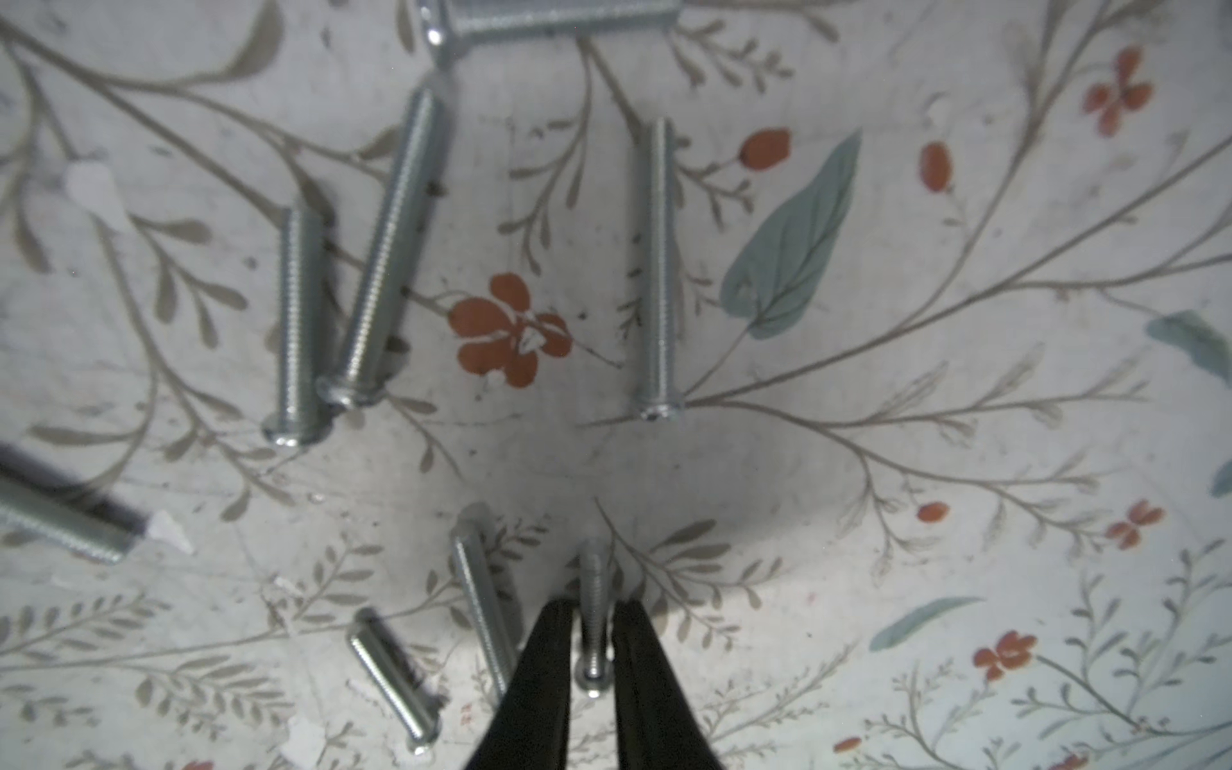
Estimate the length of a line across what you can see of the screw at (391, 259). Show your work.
Actual size ≈ 4.6 cm
Endpoints: (343, 407), (444, 101)
Size in the image = √((444 - 343)² + (407 - 101)²) = 322 px
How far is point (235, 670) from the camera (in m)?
0.090
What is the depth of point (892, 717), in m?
0.129
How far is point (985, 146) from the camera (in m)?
0.074
